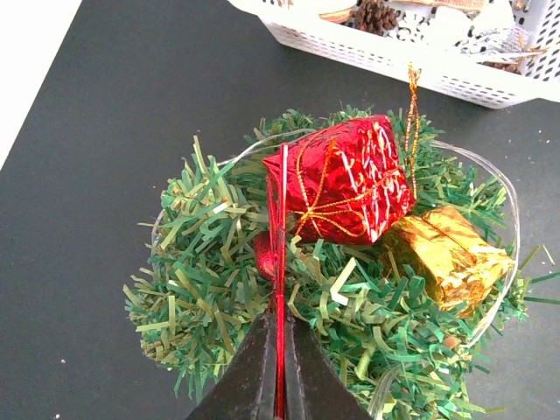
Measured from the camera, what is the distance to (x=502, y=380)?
0.339 metres

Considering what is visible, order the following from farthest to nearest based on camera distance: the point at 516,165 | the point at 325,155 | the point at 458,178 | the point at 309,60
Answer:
the point at 309,60 > the point at 516,165 > the point at 458,178 > the point at 325,155

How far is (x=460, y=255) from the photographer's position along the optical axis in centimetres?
11.8

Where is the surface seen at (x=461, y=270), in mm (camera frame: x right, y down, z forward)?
(60, 19, 115)

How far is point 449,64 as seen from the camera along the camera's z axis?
0.936 ft

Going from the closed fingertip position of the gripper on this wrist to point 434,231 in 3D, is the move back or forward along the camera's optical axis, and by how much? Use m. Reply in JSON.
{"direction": "forward", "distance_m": 0.029}

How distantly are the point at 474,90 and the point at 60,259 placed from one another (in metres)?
0.495

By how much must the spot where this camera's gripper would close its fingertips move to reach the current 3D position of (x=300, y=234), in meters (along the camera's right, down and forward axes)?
(0.005, -0.026, 0.015)

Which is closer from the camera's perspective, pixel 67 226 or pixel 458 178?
pixel 458 178

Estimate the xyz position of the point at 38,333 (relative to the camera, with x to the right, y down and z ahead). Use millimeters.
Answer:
(-285, 142, 400)

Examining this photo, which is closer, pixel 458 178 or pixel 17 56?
pixel 458 178

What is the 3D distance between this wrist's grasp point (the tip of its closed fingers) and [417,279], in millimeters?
50

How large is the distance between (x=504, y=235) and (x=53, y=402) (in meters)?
0.528

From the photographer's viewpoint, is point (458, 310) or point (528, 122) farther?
point (528, 122)

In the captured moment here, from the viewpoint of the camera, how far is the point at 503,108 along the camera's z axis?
0.379m

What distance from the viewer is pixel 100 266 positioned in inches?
15.88

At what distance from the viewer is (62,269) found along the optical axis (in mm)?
408

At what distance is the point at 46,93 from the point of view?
44.7 centimetres

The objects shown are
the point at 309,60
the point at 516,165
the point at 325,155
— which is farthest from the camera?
the point at 309,60

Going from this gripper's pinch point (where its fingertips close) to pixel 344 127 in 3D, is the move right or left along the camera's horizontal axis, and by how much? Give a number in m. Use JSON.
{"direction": "right", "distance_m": 0.019}

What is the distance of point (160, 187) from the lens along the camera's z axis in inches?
16.12

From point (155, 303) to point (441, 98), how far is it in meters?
0.376

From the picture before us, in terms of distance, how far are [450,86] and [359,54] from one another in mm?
99

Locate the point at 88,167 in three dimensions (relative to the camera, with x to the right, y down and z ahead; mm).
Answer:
(-239, -56, 424)

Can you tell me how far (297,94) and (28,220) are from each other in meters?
0.365

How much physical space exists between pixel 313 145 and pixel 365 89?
0.329m

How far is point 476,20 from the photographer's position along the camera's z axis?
0.382 metres
